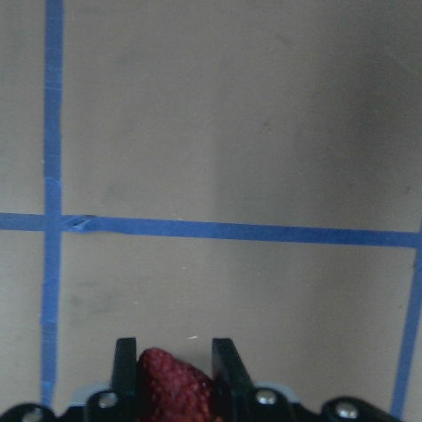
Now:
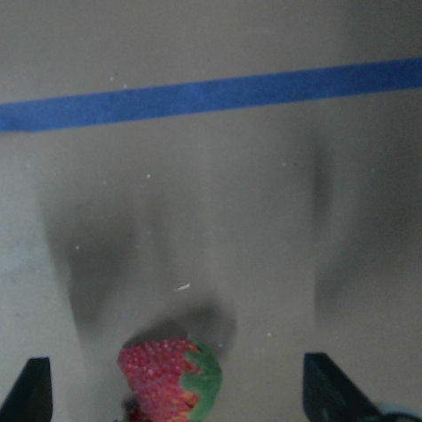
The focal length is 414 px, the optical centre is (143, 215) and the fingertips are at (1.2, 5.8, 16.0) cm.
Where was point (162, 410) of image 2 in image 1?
[190, 414]
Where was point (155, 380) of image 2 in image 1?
[185, 387]
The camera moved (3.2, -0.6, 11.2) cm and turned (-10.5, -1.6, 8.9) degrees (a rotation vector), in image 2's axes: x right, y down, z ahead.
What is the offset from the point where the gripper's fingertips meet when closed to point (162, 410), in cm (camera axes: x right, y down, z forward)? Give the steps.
Same point in image 1: (190, 414)
Lens distortion: small
Corrected for the turn = (190, 414) rotated by (10.5, 1.6, -8.9) degrees = (221, 318)
Shift in y = 318 - 410 = -92 px
Pixels from centre = 318 - 215 = 103 px
Depth = (focal length × move down - pixels from centre × move ahead) / shift = (414 × (-0.6) - 103 × 11.2) / (-92) = (-248.4 - 1153.6) / (-92) = -1402 / (-92) = 15.2 cm
Right of the camera = (x - centre x) × depth / focal length = (162 - 143) × 15.2 / 414 = 0.7 cm
Down from the camera = (y - centre y) × depth / focal length = (410 - 215) × 15.2 / 414 = 7.2 cm
From the fingertips = (right, down, depth) - fingertips = (0.7, 7.2, 15.2) - (1.2, 5.8, 16.0) = (-0.5, 1.4, -0.8) cm
Would the fingertips close on that exact spot? maybe
